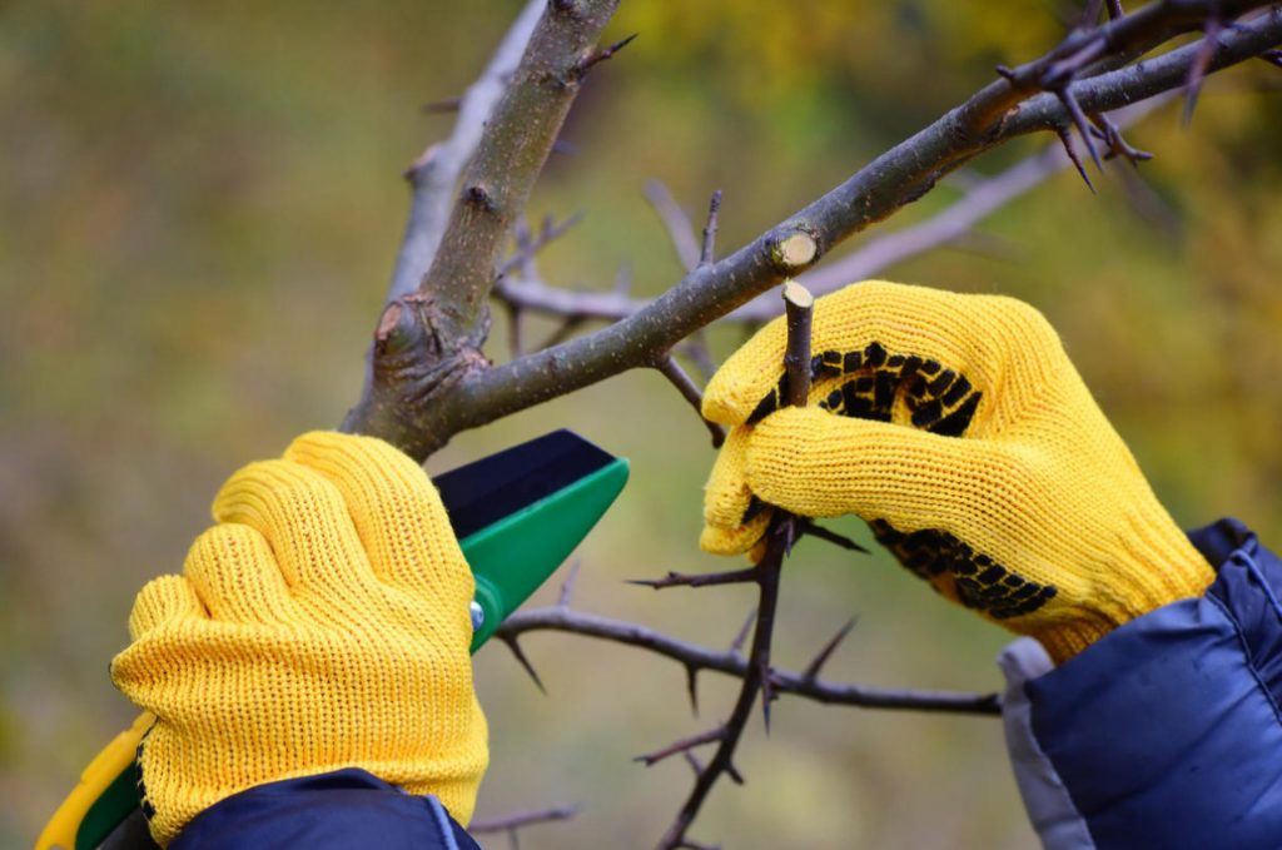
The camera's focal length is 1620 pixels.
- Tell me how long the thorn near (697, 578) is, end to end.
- ~3.5 centimetres
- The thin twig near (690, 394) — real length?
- ~3.0 centimetres
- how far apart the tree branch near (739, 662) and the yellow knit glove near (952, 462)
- ~13.9 centimetres
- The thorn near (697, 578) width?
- ~0.4 centimetres
